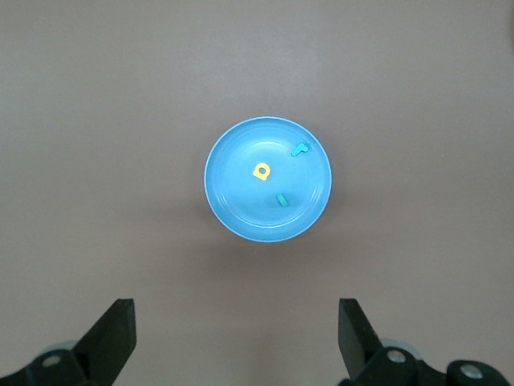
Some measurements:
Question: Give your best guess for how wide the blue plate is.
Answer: Approx. 19.7 cm.

